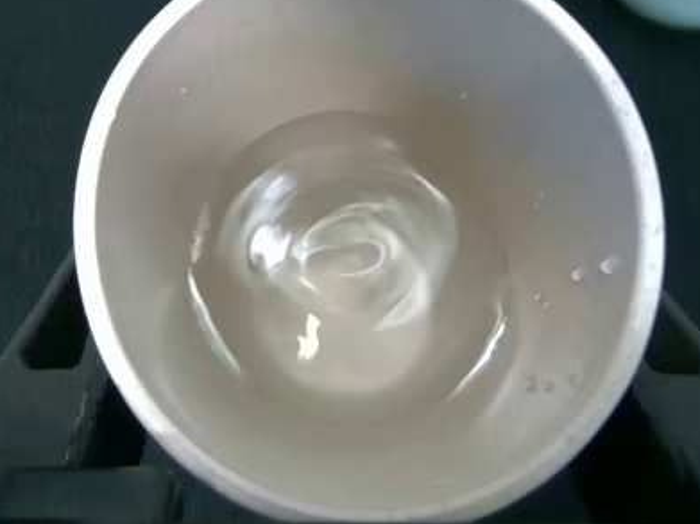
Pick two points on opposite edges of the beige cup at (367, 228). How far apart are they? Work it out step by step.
Real size ≈ 7.4 cm
Edges: (76, 228), (661, 228)
Size in the image = 661 - 76 = 585 px
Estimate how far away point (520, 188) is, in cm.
10.0
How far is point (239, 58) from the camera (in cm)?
9.5
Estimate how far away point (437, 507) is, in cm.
6.4
